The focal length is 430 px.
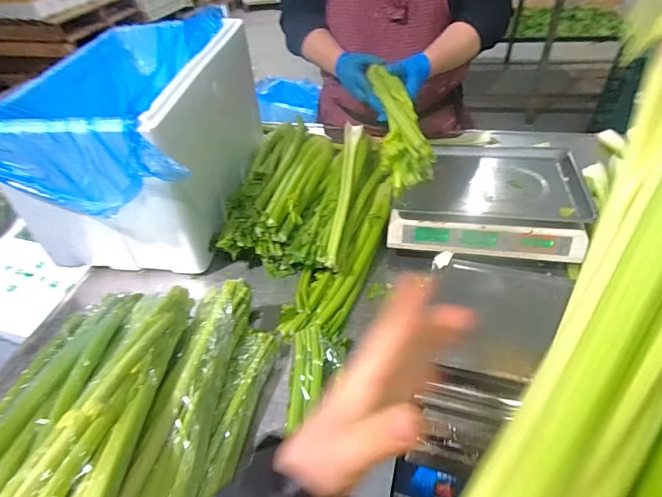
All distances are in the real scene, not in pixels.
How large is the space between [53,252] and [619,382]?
0.955m

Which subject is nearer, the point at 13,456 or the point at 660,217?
the point at 660,217

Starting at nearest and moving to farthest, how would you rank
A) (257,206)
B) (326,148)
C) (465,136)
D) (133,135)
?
1. (133,135)
2. (257,206)
3. (326,148)
4. (465,136)

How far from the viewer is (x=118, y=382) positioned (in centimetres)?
48.0

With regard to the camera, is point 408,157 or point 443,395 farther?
point 408,157

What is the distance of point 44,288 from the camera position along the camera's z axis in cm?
122.6

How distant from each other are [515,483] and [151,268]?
0.774m

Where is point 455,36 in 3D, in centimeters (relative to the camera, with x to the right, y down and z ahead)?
(25.0, -42.5, 89.5)

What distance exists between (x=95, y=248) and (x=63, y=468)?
0.491 meters

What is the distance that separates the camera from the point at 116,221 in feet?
2.365

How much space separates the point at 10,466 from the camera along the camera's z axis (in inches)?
16.59

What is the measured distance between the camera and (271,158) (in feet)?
3.096

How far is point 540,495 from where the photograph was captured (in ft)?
0.605

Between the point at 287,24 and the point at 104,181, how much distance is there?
663 millimetres

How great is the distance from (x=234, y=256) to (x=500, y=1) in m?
0.758

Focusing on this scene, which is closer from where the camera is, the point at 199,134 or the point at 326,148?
the point at 199,134

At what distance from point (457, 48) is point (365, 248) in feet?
1.523

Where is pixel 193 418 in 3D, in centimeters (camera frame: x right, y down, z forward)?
(-17.1, 21.1, 51.4)

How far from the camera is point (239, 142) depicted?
37.49 inches

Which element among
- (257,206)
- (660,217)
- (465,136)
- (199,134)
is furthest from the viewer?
(465,136)

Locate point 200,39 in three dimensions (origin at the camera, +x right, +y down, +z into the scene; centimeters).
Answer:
(-28.3, -44.9, 92.9)

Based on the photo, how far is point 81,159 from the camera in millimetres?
644

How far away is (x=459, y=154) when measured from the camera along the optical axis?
0.890 m
